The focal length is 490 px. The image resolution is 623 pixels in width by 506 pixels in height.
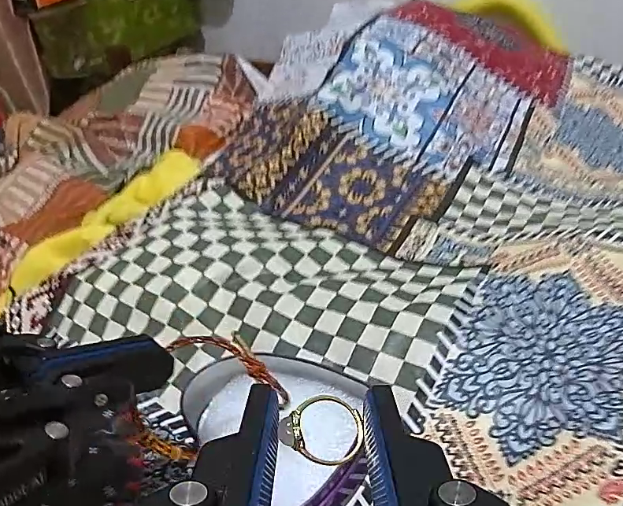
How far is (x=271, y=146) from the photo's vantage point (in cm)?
46.4

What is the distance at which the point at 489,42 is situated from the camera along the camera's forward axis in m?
0.57

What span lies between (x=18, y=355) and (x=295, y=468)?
132 millimetres

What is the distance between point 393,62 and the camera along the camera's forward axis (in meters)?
0.50

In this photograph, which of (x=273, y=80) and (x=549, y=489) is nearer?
(x=549, y=489)

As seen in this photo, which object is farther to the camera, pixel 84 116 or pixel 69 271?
pixel 84 116

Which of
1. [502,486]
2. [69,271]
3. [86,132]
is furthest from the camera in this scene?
[86,132]

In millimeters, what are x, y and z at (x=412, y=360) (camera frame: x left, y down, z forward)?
(-56, 59, 262)

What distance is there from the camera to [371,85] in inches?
19.05

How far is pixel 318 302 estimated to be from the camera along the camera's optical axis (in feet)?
1.00

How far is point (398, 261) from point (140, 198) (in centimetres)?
30.2

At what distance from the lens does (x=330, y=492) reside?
0.644ft

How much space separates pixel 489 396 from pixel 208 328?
0.579 feet

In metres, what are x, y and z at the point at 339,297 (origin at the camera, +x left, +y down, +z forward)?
(-0.018, 0.028, 0.304)

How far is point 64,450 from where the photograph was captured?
0.380ft

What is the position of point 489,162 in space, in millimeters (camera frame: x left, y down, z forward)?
(-177, -92, 458)

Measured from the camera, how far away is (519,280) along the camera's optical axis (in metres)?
0.29

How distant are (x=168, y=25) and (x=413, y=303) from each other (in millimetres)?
1507

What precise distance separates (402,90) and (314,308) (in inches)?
11.39

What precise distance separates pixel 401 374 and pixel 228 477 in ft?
0.61

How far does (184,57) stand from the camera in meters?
1.00

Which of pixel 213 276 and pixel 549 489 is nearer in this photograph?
pixel 549 489

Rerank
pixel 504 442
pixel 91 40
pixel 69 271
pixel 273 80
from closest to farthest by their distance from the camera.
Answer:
pixel 504 442 < pixel 69 271 < pixel 273 80 < pixel 91 40
